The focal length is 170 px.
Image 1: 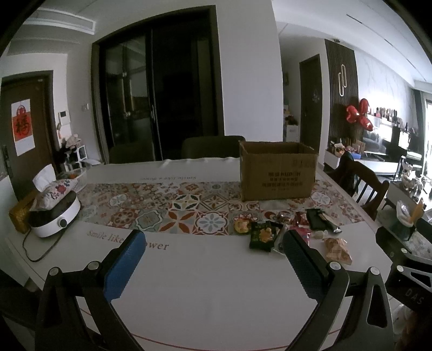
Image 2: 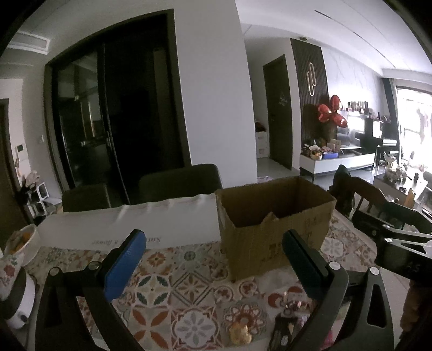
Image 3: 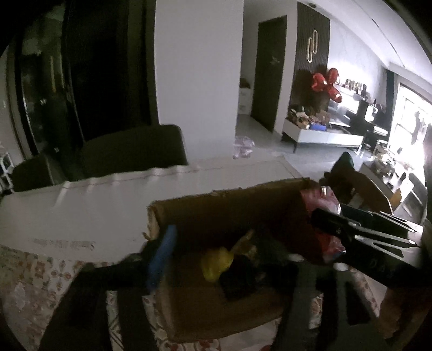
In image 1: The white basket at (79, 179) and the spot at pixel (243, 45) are 168.8 centimeters apart.
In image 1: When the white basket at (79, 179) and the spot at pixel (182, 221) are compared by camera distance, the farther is the white basket at (79, 179).
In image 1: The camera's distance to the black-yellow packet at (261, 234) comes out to 34.4 centimeters.
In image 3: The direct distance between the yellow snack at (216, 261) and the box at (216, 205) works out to 10.1 centimeters.
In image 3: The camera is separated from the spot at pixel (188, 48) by 81.5 centimeters.
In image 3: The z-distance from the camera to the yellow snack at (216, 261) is 23.8 centimeters.
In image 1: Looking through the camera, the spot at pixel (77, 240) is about 34.6 centimeters away.
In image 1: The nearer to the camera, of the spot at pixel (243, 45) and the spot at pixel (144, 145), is the spot at pixel (144, 145).
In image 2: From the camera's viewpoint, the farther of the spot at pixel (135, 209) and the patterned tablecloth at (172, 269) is the spot at pixel (135, 209).
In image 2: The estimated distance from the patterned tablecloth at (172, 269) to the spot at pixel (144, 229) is 21.8 centimeters.
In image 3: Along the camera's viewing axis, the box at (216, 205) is 20.2 centimeters out.
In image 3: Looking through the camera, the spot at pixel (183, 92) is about 101.3 centimeters away.
